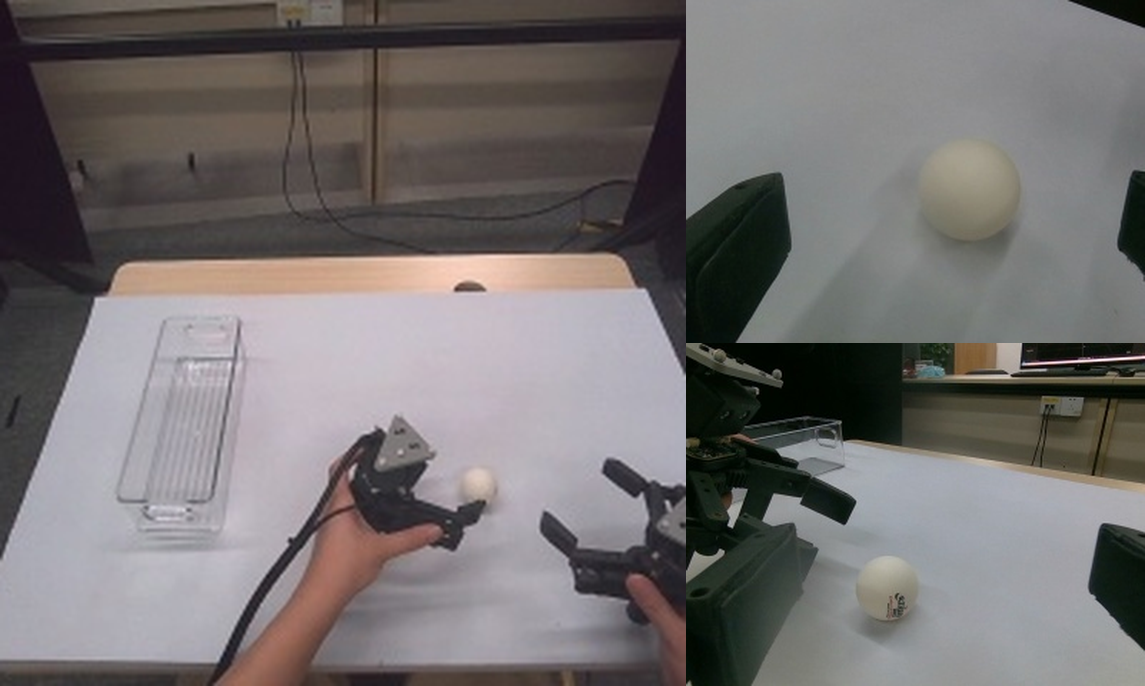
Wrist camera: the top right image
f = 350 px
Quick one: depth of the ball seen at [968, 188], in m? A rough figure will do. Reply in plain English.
The camera is 0.12 m from the ball seen at [968, 188].

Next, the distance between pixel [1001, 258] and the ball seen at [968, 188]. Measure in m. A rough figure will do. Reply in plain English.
It comes to 0.04 m.

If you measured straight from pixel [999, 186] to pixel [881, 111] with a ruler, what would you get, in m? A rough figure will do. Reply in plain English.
Approximately 0.09 m.

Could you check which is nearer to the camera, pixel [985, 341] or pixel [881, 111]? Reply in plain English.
The closer one is pixel [985, 341].

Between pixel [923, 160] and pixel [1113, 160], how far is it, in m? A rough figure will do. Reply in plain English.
Approximately 0.11 m.

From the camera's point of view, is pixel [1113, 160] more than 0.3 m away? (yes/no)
No.

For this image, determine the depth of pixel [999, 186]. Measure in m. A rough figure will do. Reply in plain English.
Roughly 0.13 m.

